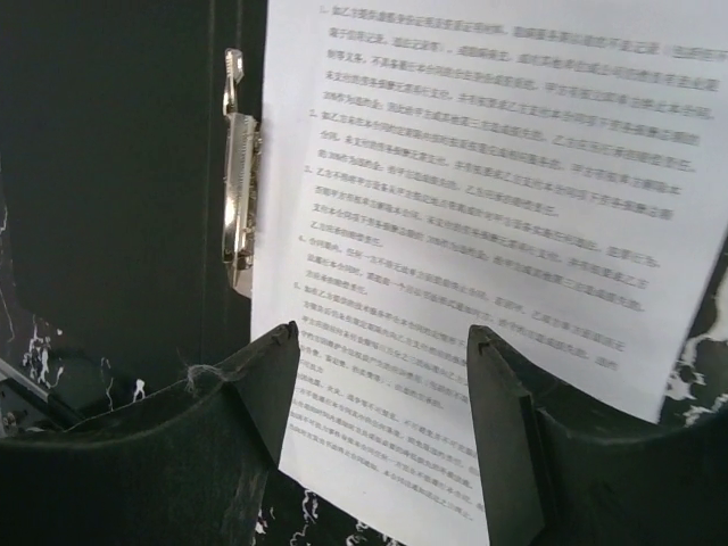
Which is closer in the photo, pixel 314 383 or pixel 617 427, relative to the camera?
pixel 617 427

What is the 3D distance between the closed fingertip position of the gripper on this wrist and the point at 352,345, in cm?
11.2

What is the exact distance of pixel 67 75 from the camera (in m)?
0.343

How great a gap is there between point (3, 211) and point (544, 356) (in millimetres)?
452

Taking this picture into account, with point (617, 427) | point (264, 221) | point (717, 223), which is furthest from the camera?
point (264, 221)

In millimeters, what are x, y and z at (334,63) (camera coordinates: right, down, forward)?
(-13, -95, 227)

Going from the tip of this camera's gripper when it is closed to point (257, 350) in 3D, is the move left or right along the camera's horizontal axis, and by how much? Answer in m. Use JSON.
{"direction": "left", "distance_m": 0.030}

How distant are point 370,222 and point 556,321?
0.316 feet

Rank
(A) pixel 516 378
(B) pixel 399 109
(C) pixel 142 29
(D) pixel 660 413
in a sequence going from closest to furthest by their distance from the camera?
(A) pixel 516 378 → (D) pixel 660 413 → (B) pixel 399 109 → (C) pixel 142 29

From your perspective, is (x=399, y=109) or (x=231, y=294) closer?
(x=399, y=109)

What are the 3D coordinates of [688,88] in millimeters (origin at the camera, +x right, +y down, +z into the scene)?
(109, -62, 157)

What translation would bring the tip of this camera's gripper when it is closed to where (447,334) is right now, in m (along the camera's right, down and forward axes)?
(0.034, 0.010, 0.078)

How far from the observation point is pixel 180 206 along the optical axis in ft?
1.018

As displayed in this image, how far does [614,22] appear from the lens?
164 mm

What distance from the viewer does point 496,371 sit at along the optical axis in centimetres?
10.0

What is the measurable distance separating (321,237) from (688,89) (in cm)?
16.8

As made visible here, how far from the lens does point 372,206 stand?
0.767ft

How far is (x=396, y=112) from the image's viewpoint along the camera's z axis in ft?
0.708

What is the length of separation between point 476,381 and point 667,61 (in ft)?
0.423

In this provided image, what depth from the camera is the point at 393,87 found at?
214 mm

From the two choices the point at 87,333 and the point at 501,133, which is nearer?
the point at 501,133

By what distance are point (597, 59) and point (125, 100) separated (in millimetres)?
274

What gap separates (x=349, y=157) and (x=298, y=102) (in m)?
0.038

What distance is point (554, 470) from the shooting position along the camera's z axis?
6.2 cm

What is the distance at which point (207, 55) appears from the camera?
0.887 ft

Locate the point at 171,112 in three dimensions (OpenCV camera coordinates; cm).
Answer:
(-11.1, -9.3, 29.6)

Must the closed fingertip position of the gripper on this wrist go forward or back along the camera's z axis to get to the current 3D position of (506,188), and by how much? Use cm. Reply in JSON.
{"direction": "forward", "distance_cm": 4.7}
